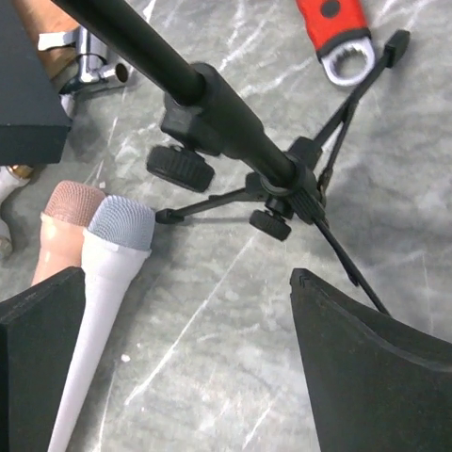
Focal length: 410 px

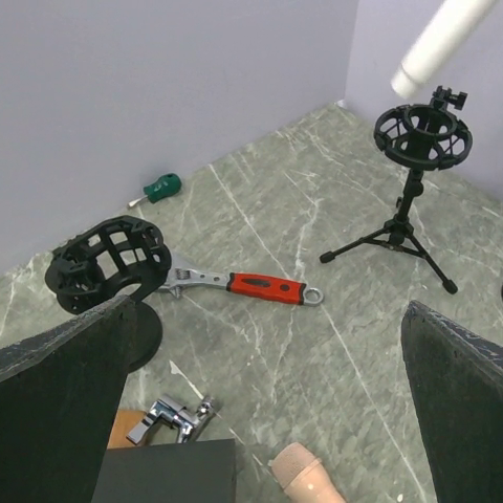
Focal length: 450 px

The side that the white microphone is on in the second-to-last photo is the left.
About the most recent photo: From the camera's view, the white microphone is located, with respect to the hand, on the right.
